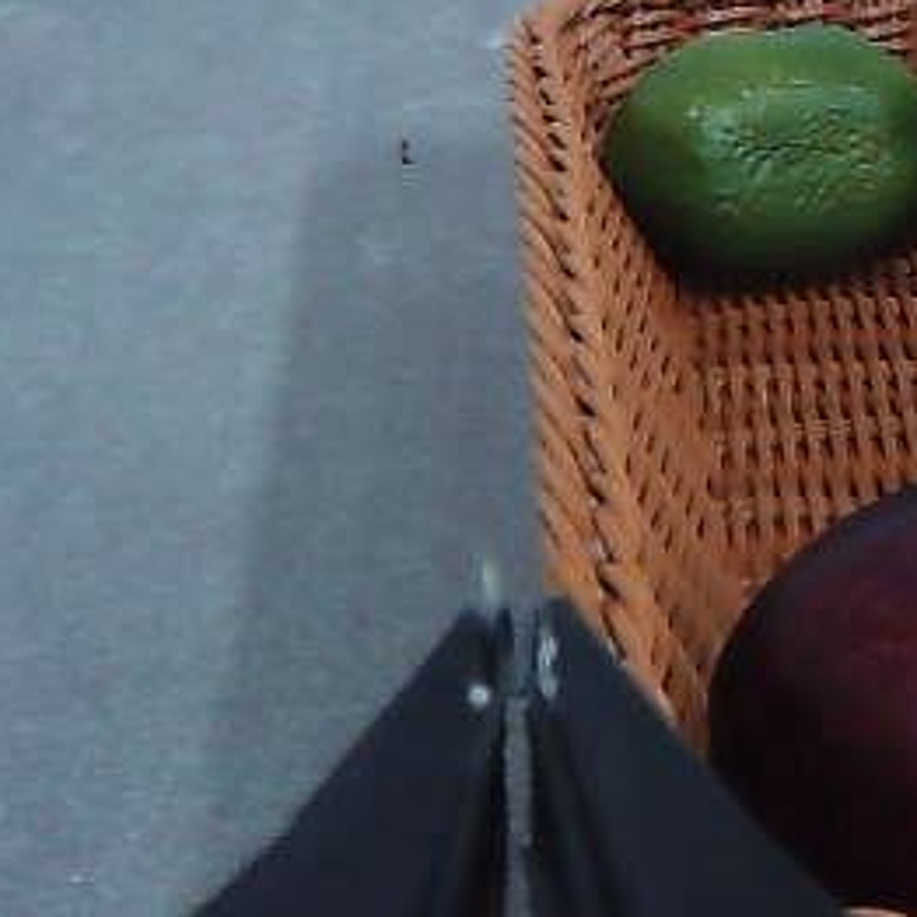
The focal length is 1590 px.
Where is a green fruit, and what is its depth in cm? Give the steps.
Pixel: (785, 148)
Edges: (768, 33), (790, 270)
Size in the image = sqrt((790 - 768)**2 + (270 - 33)**2) = 238 px
True size ~ 5.5 cm
Depth = focal length * true size / size in the image = 1590 * 5.5 / 238 = 36.7 cm
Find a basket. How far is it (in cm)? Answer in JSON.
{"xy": [708, 421], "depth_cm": 33.6}
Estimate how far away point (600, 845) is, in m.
0.089
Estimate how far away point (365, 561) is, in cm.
32.3
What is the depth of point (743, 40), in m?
0.369
